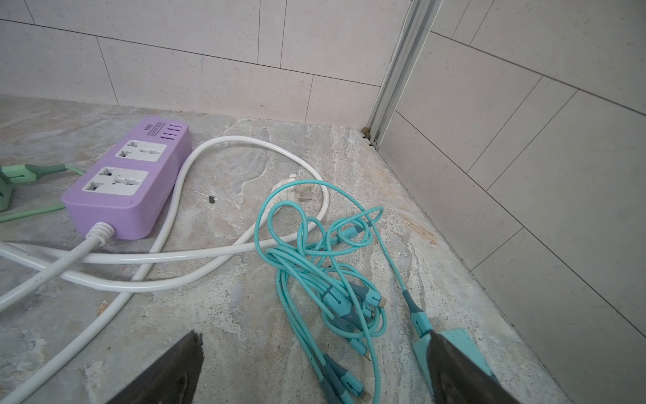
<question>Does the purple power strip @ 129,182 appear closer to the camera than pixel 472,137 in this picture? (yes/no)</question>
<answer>Yes.</answer>
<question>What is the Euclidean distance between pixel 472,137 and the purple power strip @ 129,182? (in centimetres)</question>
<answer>40.2</answer>
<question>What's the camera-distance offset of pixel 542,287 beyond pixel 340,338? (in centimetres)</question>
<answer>7.2</answer>
